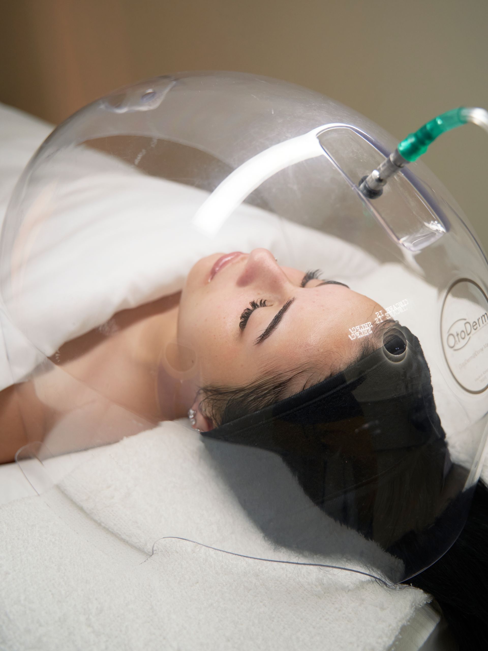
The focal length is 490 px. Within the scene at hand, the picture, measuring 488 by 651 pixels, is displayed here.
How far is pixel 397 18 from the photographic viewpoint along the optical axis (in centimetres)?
127

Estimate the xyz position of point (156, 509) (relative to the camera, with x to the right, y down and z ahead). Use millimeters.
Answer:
(-108, 227, 605)

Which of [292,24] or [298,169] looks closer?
[298,169]

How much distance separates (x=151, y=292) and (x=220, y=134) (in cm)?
24

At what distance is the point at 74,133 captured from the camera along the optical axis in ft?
2.46

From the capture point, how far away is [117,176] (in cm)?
70

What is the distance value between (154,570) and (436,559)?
39cm

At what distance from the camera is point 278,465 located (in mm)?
577

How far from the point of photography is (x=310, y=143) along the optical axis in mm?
655

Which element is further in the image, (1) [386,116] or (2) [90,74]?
(2) [90,74]

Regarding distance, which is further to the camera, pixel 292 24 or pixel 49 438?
pixel 292 24

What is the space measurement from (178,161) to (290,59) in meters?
1.10

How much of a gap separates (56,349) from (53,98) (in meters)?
2.05

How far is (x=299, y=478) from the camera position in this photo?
577mm

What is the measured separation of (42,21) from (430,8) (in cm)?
166

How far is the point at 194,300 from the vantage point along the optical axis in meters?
0.68

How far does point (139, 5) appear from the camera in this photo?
1.88m

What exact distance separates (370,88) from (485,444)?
3.55ft

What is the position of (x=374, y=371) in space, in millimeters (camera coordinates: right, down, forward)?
(146, 52, 550)

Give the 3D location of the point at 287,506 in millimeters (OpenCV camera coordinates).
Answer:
(52, 219, 593)

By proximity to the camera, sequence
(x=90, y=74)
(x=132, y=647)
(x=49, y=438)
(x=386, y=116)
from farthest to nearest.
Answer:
1. (x=90, y=74)
2. (x=386, y=116)
3. (x=49, y=438)
4. (x=132, y=647)

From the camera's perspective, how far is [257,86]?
30.5 inches

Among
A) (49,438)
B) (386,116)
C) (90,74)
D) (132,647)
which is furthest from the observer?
(90,74)
